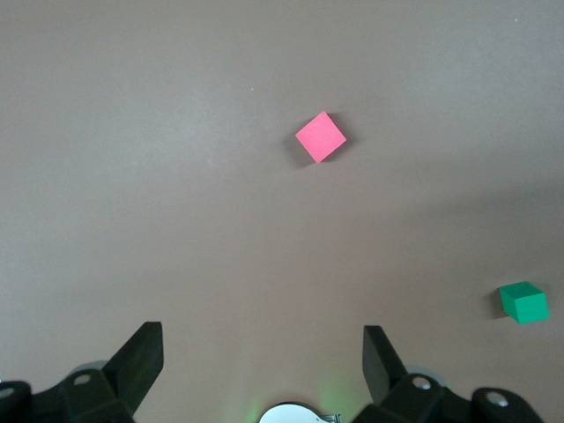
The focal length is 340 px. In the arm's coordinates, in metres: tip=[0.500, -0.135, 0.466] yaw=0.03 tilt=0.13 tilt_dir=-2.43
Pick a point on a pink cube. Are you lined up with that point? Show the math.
Pink cube: at (320, 137)
Spot straight below the gripper: (306, 204)
Error right in the image: about 0.027 m
Error up in the image: about 0.117 m
Image right, in the arm's axes = (cos(yaw), sin(yaw)) = (cos(0.03), sin(0.03)) = (1.000, 0.030)
Image up, in the arm's axes = (-sin(yaw), cos(yaw)) = (-0.030, 1.000)
Move = error right * image right + error up * image up = 0.027 * (1.000, 0.030) + 0.117 * (-0.030, 1.000) = (0.023, 0.118) m
New position = tip + move = (0.500, -0.135) + (0.023, 0.118) = (0.523, -0.017) m
Length of the move = sqrt(0.023^2 + 0.118^2) = 0.120 m
Lined up (within 0.02 m)? 0.120 >= 0.02, so no
